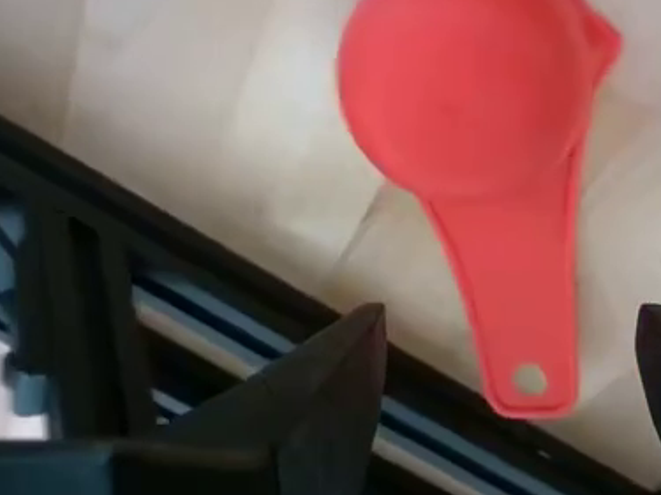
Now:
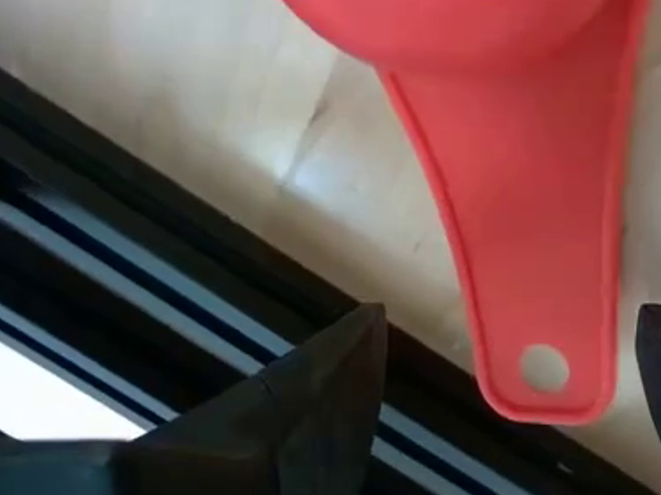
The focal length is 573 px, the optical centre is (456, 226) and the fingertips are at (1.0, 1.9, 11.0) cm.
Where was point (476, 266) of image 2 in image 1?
[480, 312]
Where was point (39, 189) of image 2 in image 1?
[164, 273]
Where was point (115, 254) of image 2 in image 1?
[212, 317]
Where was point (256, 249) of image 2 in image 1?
[313, 307]
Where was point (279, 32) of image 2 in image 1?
[343, 163]
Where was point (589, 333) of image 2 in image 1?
[560, 353]
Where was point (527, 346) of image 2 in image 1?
[518, 364]
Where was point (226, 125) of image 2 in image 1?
[297, 223]
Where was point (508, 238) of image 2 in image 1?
[503, 292]
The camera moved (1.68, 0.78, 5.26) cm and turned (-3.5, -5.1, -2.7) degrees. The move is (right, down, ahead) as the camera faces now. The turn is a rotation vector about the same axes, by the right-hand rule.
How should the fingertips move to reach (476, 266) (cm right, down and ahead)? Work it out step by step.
Same point in image 1: (480, 312)
Lens distortion: small
Corrected for the turn = (480, 312) rotated by (3.5, 5.1, 2.7) degrees = (528, 279)
Disparity in x = 528 - 476 = 52 px
Pixels from centre = 528 - 456 = 72 px
Depth = (focal length × move right - pixels from centre × move ahead) / disparity = (573 × 1.68 - 72 × 5.26) / 52 = (962.64 - 378.72) / 52 = 583.92 / 52 = 11.2 cm
Right of the camera = (x - centre x) × depth / focal length = (476 - 456) × 11.2 / 573 = 0.4 cm
Down from the camera = (y - centre y) × depth / focal length = (266 - 226) × 11.2 / 573 = 0.8 cm
Offset = (right, down, depth) - fingertips = (0.4, 0.8, 11.2) - (1.0, 1.9, 11.0) = (-0.6, -1.1, 0.2) cm
Is that point where the fingertips would close? maybe
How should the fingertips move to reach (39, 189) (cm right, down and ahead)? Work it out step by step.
Same point in image 1: (164, 273)
Lens distortion: small
Corrected for the turn = (164, 273) rotated by (3.5, 5.1, 2.7) degrees = (225, 225)
Disparity in x = 225 - 39 = 186 px
Pixels from centre = 225 - 456 = -231 px
Depth = (focal length × move right - pixels from centre × move ahead) / disparity = (573 × 1.68 - (-231) × 5.26) / 186 = (962.64 - (-1215.06)) / 186 = 2177.7 / 186 = 11.7 cm
Right of the camera = (x - centre x) × depth / focal length = (39 - 456) × 11.7 / 573 = -8.5 cm
Down from the camera = (y - centre y) × depth / focal length = (189 - 226) × 11.7 / 573 = -0.8 cm
Offset = (right, down, depth) - fingertips = (-8.5, -0.8, 11.7) - (1.0, 1.9, 11.0) = (-9.5, -2.7, 0.7) cm
Is that point where the fingertips would close? no
